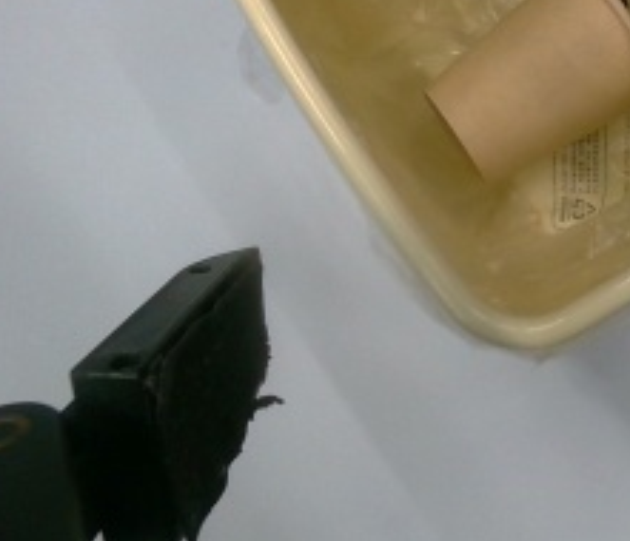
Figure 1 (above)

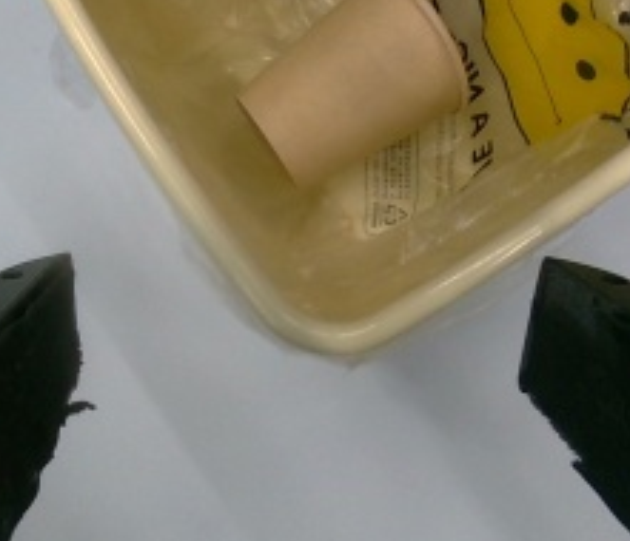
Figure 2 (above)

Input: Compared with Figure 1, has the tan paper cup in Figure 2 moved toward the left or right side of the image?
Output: left
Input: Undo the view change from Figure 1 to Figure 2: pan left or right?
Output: left
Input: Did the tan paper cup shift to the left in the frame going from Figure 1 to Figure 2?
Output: yes
